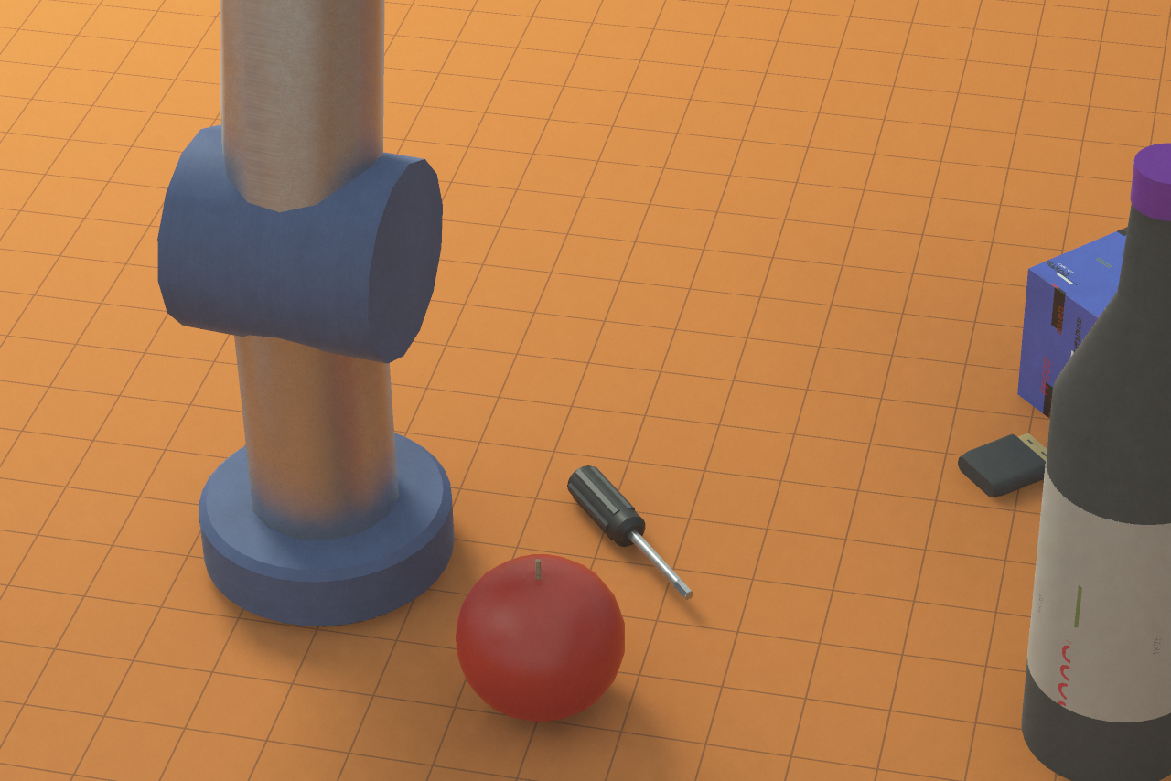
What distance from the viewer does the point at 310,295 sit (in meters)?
1.31

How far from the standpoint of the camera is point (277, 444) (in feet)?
4.55

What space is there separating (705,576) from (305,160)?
0.30m

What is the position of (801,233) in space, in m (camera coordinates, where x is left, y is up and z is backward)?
(-0.121, 0.088, -1.679)

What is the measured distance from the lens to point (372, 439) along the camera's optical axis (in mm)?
1397

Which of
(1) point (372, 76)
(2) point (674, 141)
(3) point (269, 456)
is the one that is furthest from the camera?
(2) point (674, 141)

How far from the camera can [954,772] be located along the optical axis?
1.33 m

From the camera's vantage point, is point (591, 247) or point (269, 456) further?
point (591, 247)

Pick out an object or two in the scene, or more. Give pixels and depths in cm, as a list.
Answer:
- plug (1004,465): 149.3 cm

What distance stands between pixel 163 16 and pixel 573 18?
0.844ft

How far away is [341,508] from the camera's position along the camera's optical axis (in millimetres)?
1407

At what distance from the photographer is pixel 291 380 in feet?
4.46

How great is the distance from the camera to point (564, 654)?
132.1 cm

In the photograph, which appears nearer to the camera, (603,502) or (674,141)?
(603,502)

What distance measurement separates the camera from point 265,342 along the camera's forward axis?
53.26 inches

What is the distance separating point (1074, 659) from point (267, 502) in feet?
1.26

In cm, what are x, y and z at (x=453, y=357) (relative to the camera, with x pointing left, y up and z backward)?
(7.0, 1.8, -159.1)
